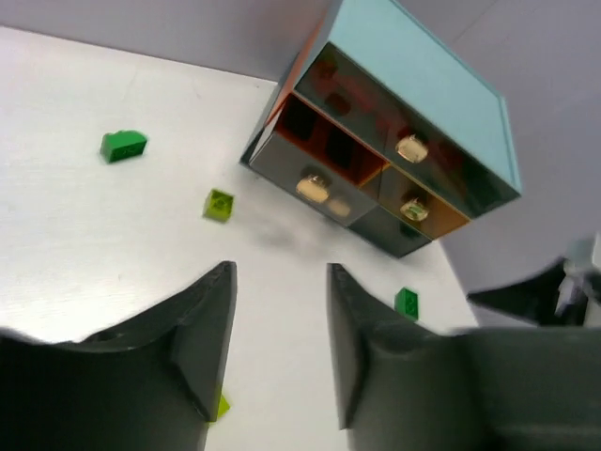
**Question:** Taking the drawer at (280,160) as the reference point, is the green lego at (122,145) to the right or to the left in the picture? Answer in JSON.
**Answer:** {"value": "left"}

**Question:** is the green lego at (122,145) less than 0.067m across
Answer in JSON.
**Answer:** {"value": true}

